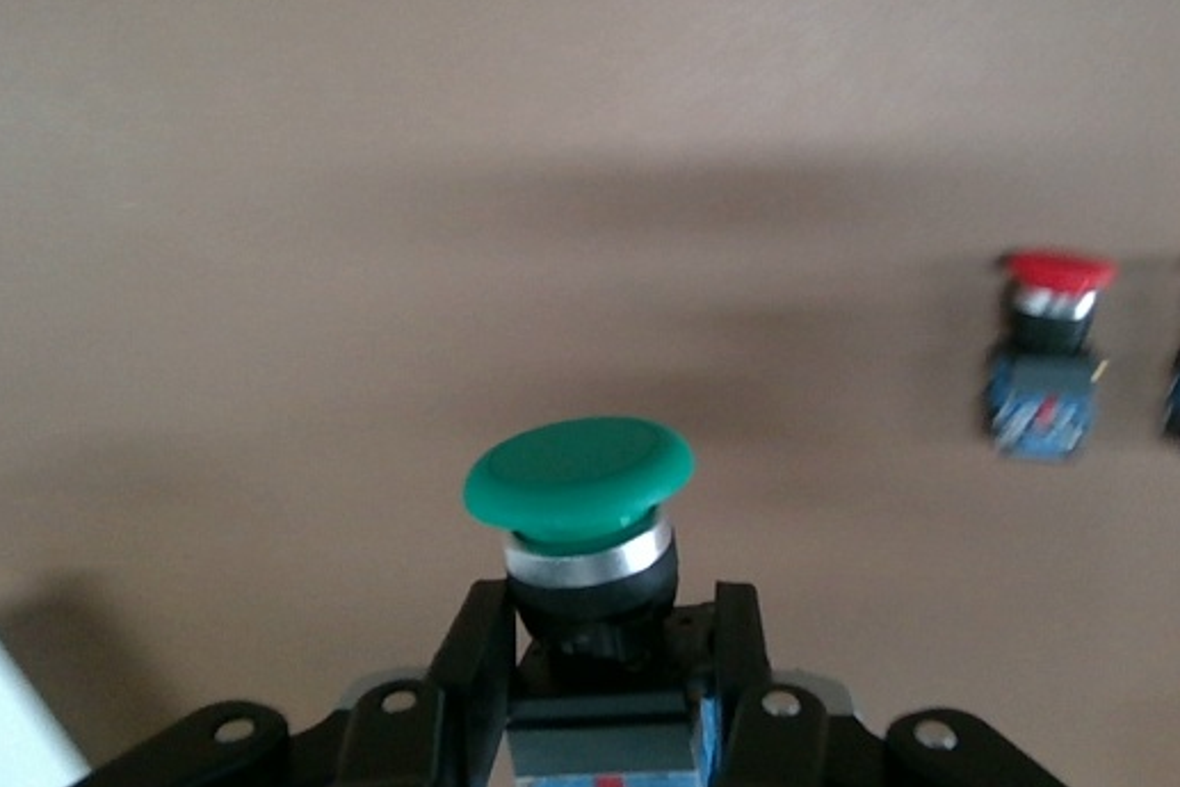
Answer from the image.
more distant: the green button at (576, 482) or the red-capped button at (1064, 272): The red-capped button.
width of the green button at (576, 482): 0.038 metres.
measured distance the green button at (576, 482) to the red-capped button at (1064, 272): 0.251 metres.
